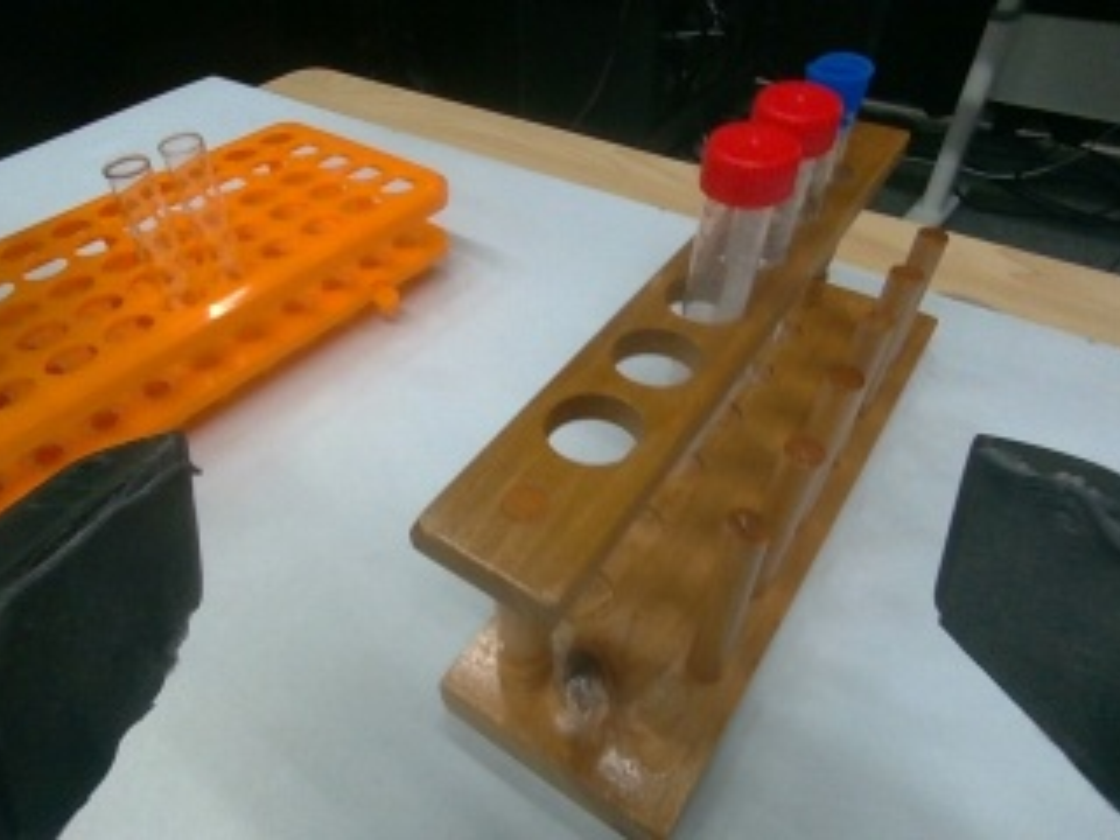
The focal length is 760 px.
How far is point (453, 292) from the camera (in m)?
0.36
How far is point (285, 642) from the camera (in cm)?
23.2
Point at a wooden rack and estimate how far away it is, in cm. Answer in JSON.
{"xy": [642, 582], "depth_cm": 22.3}
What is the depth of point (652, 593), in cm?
22.0
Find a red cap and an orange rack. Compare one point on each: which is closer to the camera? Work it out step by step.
Red cap: pixel (750, 155), depth ~ 16.4 cm
Orange rack: pixel (43, 351), depth ~ 26.4 cm
Compare the depths: 16.4 < 26.4
Closer to the camera: red cap
